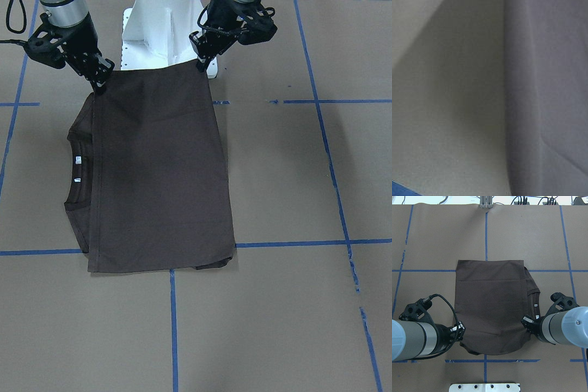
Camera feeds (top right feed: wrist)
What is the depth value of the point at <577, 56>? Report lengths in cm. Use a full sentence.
Along the camera's viewing axis, the point at <577, 56> is 32.9 cm out.

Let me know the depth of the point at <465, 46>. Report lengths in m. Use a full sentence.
In camera coordinates, the point at <465, 46> has a depth of 0.303 m.

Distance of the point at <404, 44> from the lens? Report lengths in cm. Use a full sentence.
Relative to the camera, the point at <404, 44> sits at a depth of 29.0 cm.

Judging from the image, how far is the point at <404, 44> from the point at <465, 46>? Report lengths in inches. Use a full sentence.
Going straight from the point at <404, 44> to the point at <465, 46> covers 1.8 in.

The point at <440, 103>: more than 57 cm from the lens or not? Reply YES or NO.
NO

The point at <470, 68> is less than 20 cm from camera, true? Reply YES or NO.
NO

